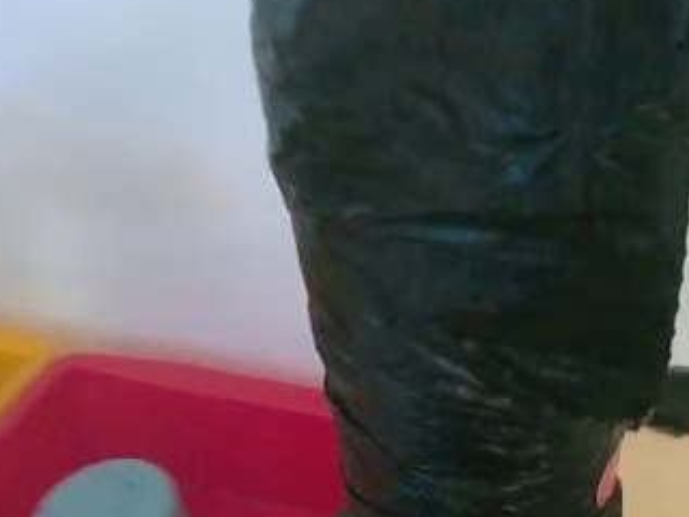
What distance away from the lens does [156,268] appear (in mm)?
395

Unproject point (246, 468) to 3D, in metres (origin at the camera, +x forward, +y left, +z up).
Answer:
(0.393, 0.045, -0.098)

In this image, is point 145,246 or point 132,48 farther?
point 145,246

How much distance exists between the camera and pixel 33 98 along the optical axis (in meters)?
0.368

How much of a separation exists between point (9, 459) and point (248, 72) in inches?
7.73

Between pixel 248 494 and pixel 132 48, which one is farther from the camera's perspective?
pixel 248 494

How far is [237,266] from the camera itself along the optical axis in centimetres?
37.4

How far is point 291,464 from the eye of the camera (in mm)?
379

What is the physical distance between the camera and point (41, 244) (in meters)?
0.418

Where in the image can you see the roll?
[487,218]

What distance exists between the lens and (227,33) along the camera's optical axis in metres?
0.315

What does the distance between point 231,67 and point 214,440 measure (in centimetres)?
16.8

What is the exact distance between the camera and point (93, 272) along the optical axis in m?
0.413

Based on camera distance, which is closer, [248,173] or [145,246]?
[248,173]

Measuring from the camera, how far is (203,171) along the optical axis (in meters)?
0.353

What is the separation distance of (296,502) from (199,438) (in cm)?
5.4

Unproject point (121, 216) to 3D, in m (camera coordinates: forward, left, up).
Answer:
(0.386, 0.096, 0.017)

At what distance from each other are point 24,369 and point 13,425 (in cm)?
3.7
